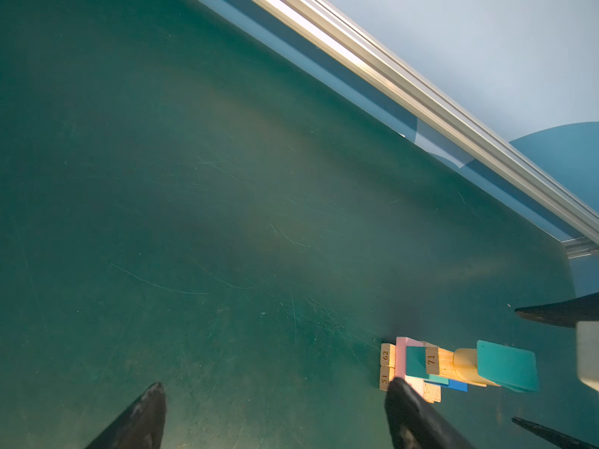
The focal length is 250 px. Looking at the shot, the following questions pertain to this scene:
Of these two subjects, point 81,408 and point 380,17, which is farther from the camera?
point 380,17

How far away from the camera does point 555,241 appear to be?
2.146ft

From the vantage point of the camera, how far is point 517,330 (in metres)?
0.47

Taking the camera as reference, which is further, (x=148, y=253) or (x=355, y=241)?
(x=355, y=241)

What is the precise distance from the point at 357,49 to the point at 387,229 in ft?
0.73

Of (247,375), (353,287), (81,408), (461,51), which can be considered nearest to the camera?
(81,408)

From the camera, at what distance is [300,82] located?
394 mm

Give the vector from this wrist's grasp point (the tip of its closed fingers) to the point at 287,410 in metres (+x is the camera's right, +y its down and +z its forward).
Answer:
(-0.003, 0.113, 0.145)

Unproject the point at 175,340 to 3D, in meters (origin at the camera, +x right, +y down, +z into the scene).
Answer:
(-0.110, 0.096, 0.206)

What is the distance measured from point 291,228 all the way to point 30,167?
24.7cm

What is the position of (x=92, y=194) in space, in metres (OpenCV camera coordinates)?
(-0.186, -0.025, 0.211)

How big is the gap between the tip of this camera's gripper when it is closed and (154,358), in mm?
162

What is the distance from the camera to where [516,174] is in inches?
18.19

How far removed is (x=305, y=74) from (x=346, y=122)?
92 mm

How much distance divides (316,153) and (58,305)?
0.32 meters

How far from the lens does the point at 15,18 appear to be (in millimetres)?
227

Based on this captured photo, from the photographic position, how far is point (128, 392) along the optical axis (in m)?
0.18

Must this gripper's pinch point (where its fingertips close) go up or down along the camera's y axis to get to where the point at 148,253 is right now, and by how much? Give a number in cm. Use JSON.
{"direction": "up", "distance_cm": 3.3}

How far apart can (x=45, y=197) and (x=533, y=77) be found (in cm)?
58.3

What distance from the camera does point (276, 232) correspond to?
0.957 feet

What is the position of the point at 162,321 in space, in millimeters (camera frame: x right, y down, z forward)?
(-121, 81, 206)

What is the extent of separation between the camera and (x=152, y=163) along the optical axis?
0.806 feet

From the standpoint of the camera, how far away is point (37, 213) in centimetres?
18.7

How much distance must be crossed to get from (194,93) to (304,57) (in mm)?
177

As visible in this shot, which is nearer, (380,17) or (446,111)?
(380,17)

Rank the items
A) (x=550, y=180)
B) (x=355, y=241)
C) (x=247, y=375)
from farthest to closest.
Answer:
(x=550, y=180) > (x=355, y=241) > (x=247, y=375)

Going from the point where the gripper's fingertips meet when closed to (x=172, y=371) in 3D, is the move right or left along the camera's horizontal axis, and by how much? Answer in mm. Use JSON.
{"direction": "left", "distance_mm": 100}
